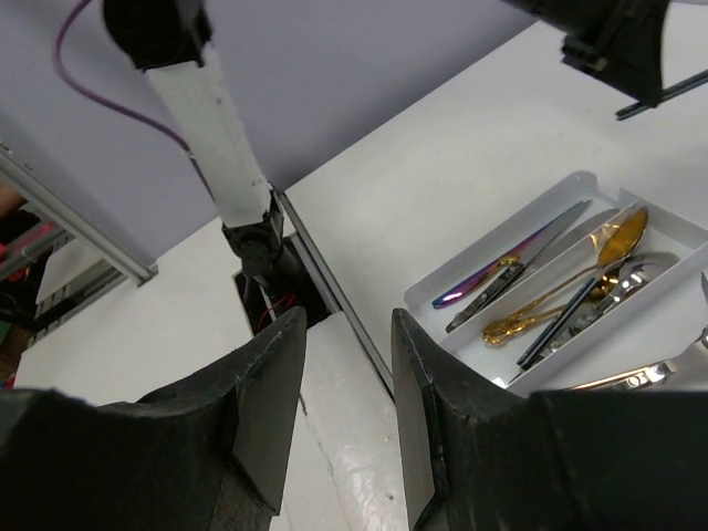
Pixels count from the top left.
Q1. Figure out whether the gold spoon near <626, 237> or the purple knife near <509, 261> is nearer the camera.
A1. gold spoon

Q2. Depth estimate for the spot at pixel <352, 222>, please. [metres] Just the number.
A2. 0.676

Q3. How far is the gold spoon near <626, 237> from the purple knife near <509, 261> (metres)? Just the number.
A3. 0.119

Q4. How far is the spot at pixel <594, 75> from me, looking through this camera (metres)? Just the number.
A4. 0.391

Q5. Is the spot at pixel <645, 145> set back farther from the camera than the spot at pixel <385, 28>?
A5. nope

Q6. So how far away from us is the spot at pixel <58, 356> in this picture (metres)? Just the number.
A6. 0.791

Q7. Find the distance between the spot at pixel <53, 309> and the camera. [metres] Just the number.
A7. 0.924

Q8. Camera-to-spot at pixel <160, 124> range (metres)? Just the number.
A8. 0.718

